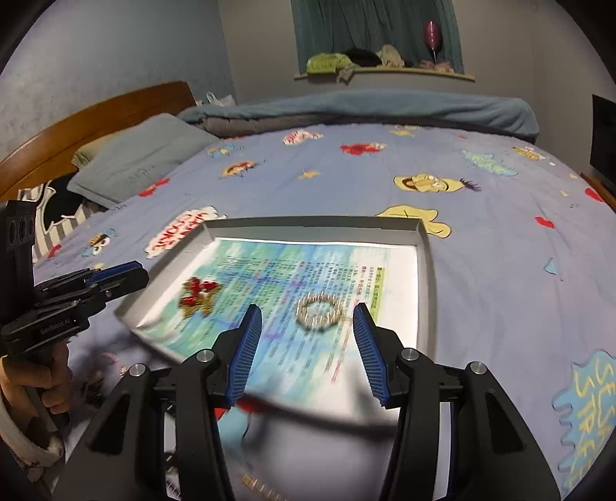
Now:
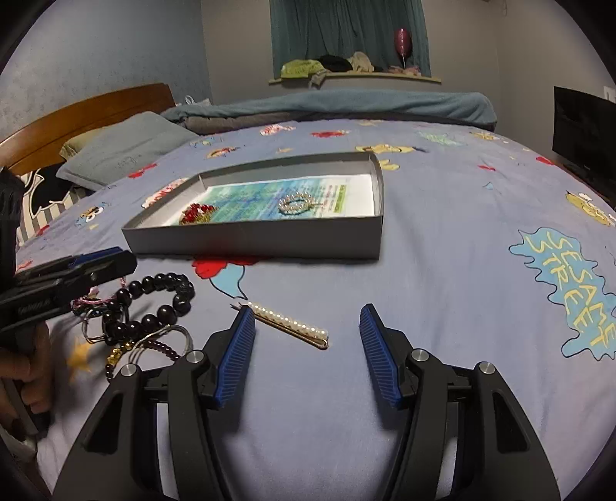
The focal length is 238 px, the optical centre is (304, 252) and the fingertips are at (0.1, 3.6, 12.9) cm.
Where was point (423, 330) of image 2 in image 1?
out of view
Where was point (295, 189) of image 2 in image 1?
[318, 268]
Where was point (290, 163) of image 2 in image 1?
[313, 224]
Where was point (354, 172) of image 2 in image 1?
[395, 241]
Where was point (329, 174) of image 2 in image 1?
[363, 241]
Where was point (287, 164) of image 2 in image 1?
[310, 225]
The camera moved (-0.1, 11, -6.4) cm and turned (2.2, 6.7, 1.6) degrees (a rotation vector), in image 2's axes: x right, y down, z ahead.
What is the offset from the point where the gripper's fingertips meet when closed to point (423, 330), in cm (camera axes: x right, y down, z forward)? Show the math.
In image 1: out of view, so can't triangulate
Depth ≈ 11.4 cm
Right of the camera ≈ 6.5 cm
Down from the camera ≈ 4.2 cm
From the fingertips = (right, down, depth) - fingertips = (6.5, 4.2, 11.4) - (0.1, 3.6, 12.9) = (6.4, 0.6, -1.5) cm
Would the fingertips close on that exact spot? no
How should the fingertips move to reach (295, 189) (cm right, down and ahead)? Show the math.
In image 1: (318, 268)
Lens distortion: small
Without the rotation = (318, 268) rotated by (-2.2, -6.7, -1.6) degrees = (291, 277)
Disparity in y = 277 - 189 = 88 px
Pixels from centre = 277 - 252 = 25 px
Depth = (focal length × move down - pixels from centre × move ahead) / disparity = (238 × 11 - 25 × (-6.4)) / 88 = (2618 - (-160)) / 88 = 2778 / 88 = 31.6 cm
Right of the camera ≈ -1.2 cm
Down from the camera ≈ -8.7 cm
From the fingertips = (right, down, depth) - fingertips = (-1.2, -8.7, 31.6) - (0.1, 3.6, 12.9) = (-1.3, -12.3, 18.7) cm
Would the fingertips close on that exact spot? no
